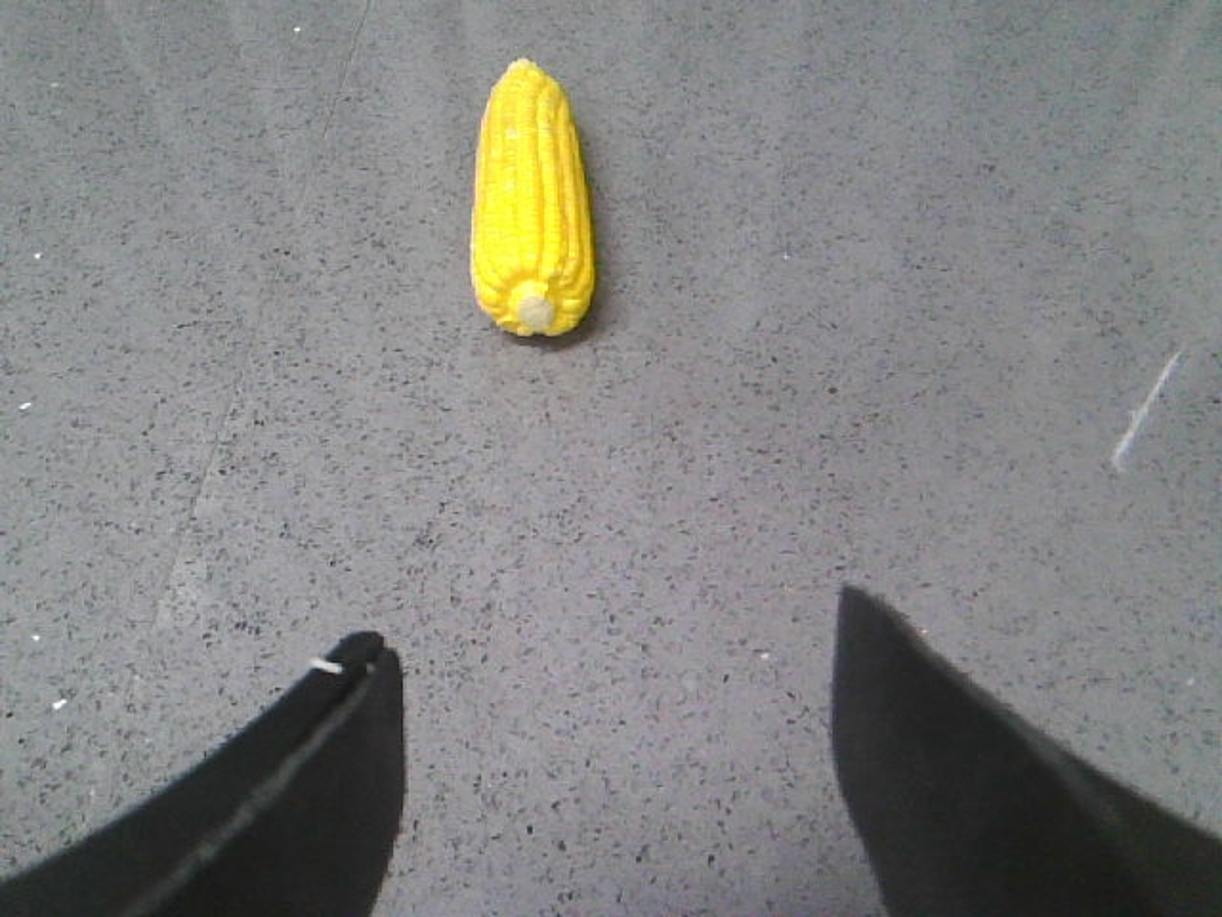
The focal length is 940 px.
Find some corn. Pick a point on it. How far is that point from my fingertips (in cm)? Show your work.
Where the fingertips would meet: at (629, 694), depth: about 11.7 cm
Corn: at (531, 197), depth: about 37.8 cm
Ahead = object depth - fingertip depth = 37.8 - 11.7 = 26.1 cm
Right of the fingertips: about -3.2 cm
Down from the fingertips: about -12.8 cm
Straight-line distance = sqrt(ahead^2 + right^2 + down^2) = sqrt(26.1^2 + (-3.2)^2 + (-12.8)^2) = 29.2 cm
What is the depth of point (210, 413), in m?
0.367
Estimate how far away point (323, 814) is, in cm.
8.9
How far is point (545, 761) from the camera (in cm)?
28.2
